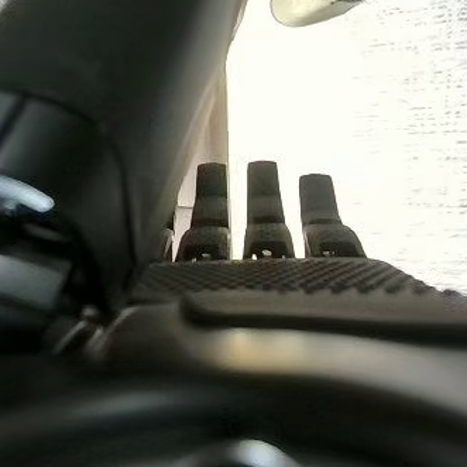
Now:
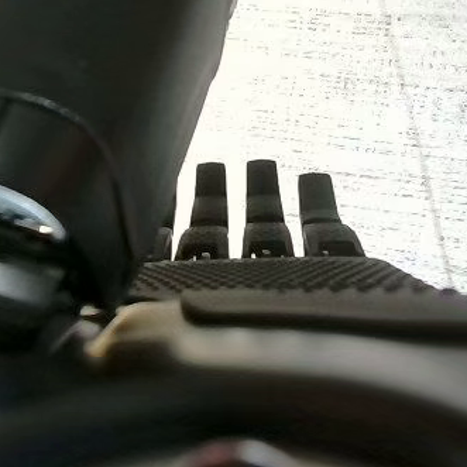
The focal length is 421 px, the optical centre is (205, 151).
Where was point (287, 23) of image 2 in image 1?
[434, 19]
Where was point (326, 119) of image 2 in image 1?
out of view
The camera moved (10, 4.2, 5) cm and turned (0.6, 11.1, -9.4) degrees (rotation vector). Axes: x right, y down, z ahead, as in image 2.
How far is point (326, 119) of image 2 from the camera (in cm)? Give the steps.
In image 1: out of view, so can't triangulate
Depth by eye ≈ 57.3 cm
